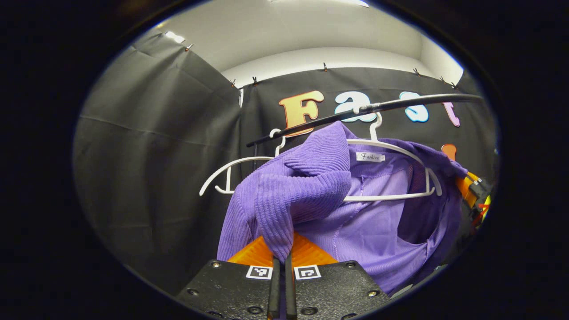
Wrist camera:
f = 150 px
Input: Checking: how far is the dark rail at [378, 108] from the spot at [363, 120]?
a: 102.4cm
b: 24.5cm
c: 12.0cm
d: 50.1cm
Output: d: 50.1cm
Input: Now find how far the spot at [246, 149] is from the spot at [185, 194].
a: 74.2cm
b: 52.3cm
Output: b: 52.3cm
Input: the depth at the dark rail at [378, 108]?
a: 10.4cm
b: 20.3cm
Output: b: 20.3cm
